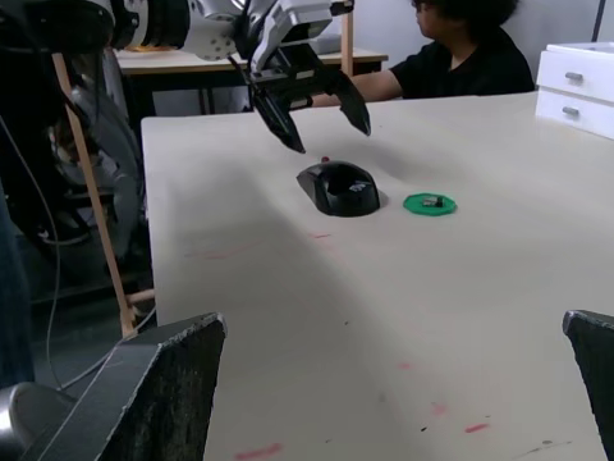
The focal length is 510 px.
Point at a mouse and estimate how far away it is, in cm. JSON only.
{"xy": [340, 187], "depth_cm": 45.4}
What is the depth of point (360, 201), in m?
0.449
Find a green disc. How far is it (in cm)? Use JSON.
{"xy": [429, 204], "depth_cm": 45.9}
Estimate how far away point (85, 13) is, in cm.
35.4
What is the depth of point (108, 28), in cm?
37.2
